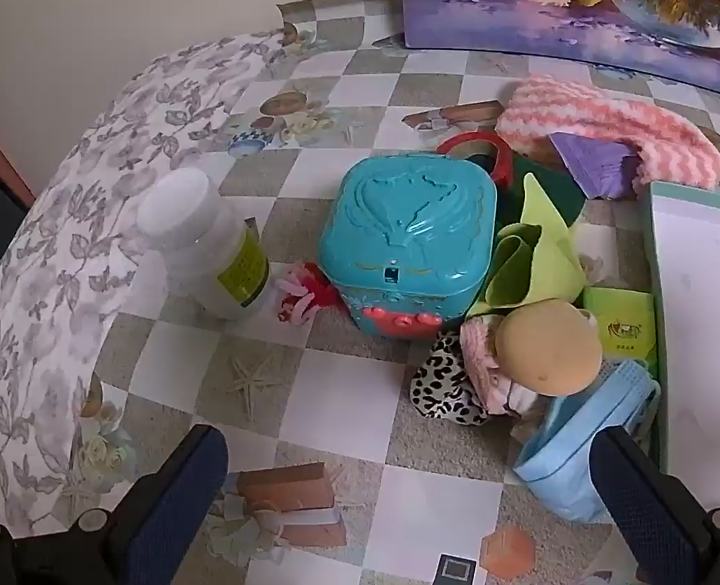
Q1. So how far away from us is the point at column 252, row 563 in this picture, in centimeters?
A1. The depth is 21.0 cm.

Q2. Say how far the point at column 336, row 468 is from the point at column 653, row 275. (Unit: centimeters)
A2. Close to 22.6 cm.

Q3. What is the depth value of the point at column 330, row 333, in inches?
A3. 10.8 in from the camera.

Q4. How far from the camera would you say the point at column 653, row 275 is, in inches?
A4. The camera is 8.7 in from the point at column 653, row 275.

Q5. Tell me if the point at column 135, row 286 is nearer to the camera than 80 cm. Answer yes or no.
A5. Yes.

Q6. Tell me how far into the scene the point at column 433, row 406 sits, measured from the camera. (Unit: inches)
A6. Around 8.0 in.

